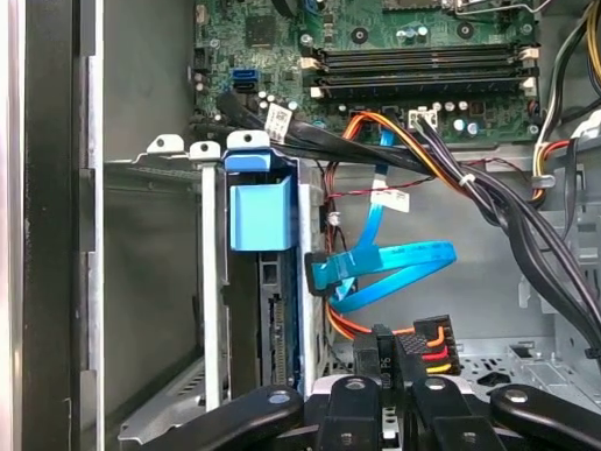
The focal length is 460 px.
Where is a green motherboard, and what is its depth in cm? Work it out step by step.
Pixel: (372, 32)
Opposite edges: (197, 19), (534, 19)
Apparent size = 534 - 197 = 337 px
Actual size ~ 23.9 cm
Distance from the camera = focal length * actual size / apparent size = 460 * 23.9 / 337 = 32.6 cm
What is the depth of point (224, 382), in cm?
18.7
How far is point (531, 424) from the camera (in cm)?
9.9
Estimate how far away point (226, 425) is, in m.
0.094
